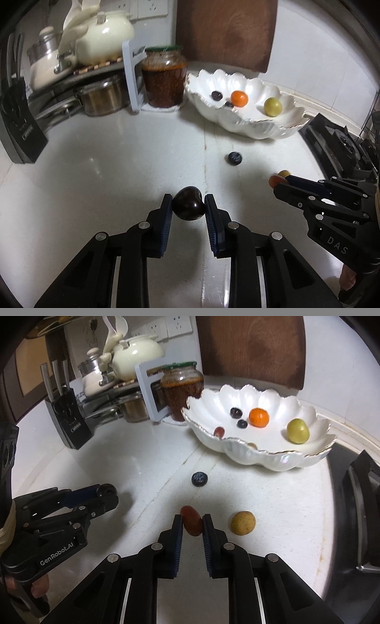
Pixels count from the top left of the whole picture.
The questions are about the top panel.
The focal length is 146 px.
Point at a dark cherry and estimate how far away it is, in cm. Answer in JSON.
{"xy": [188, 206], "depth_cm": 10.9}
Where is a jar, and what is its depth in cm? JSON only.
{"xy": [164, 78], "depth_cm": 26.0}
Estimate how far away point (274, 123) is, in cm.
17.6
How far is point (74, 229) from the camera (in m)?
0.133
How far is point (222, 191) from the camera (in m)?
0.186
